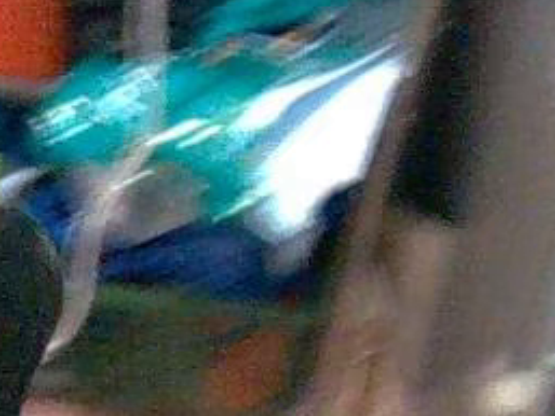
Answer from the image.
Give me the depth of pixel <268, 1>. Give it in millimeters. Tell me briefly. Around 681 mm.
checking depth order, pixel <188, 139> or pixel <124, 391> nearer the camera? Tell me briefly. Pixel <188, 139>, I think.
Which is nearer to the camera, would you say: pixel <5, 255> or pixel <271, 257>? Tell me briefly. The closer one is pixel <5, 255>.
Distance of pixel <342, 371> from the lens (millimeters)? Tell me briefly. I'd estimate 842 mm.
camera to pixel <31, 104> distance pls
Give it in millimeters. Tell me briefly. Approximately 741 mm.
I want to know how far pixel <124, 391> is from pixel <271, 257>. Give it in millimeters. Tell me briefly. I'd say 221 mm.
